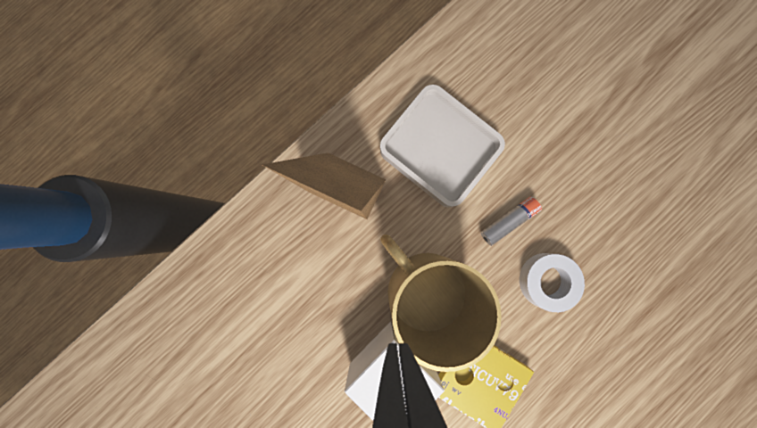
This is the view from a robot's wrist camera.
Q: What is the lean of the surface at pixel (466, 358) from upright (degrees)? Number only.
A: 1
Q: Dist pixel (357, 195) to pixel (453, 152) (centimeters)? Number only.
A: 15.9
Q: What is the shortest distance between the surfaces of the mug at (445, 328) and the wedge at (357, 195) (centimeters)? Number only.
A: 2.2
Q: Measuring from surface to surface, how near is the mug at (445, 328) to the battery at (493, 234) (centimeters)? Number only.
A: 4.0
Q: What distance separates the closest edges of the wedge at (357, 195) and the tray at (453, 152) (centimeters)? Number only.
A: 1.6
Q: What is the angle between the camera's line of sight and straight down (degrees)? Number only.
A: 3
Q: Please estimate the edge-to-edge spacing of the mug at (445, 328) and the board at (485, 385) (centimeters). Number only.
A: 1.3
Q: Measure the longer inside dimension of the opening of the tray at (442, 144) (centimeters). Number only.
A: 9.6
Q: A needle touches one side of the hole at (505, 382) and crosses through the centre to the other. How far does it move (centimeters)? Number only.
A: 1.8
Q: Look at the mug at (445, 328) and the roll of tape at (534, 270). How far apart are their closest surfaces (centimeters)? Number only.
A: 5.7
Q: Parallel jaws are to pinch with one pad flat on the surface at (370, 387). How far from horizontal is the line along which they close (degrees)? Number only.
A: 90
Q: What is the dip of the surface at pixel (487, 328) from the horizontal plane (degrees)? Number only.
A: 90
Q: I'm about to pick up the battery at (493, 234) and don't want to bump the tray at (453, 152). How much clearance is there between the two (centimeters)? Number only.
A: 3.8
